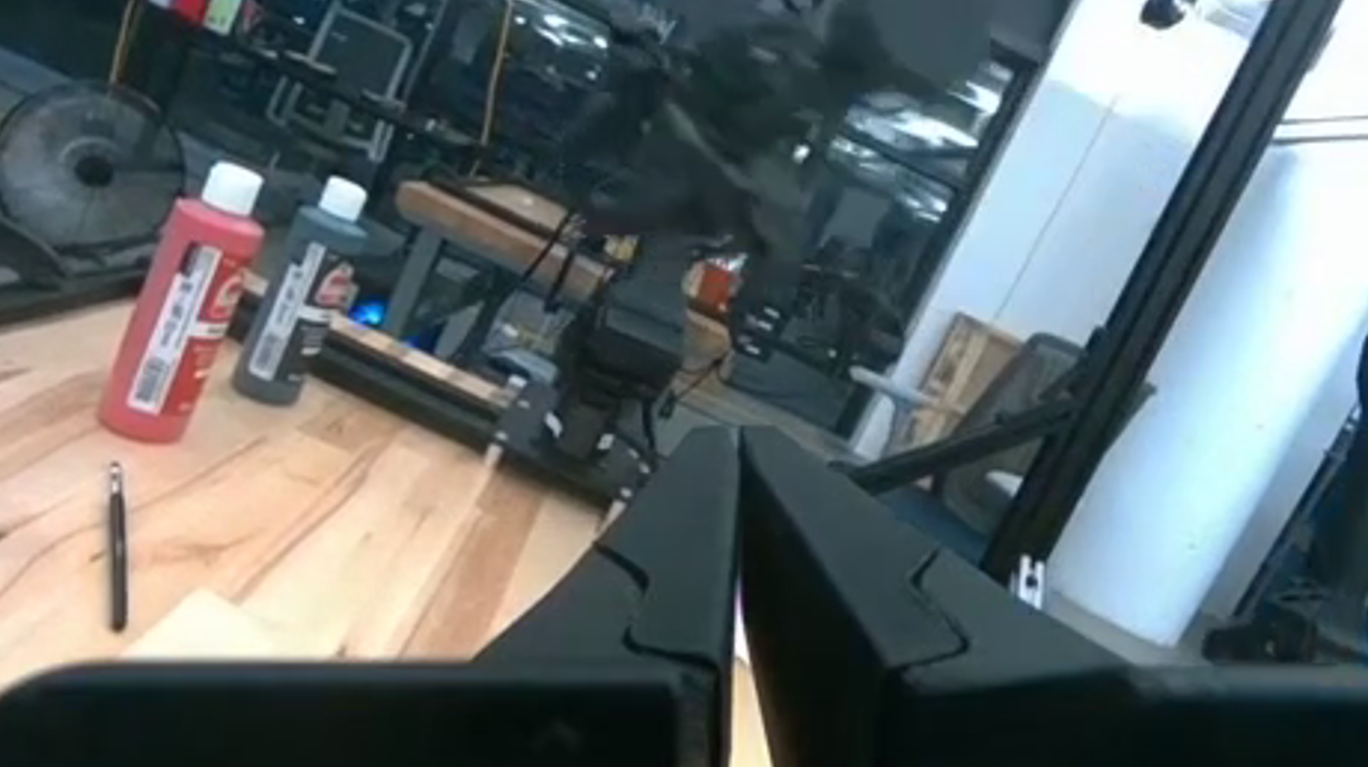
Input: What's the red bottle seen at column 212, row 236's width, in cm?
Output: 4.9 cm
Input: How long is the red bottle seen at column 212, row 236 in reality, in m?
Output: 0.168 m
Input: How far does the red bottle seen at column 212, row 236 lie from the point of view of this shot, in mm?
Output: 532 mm
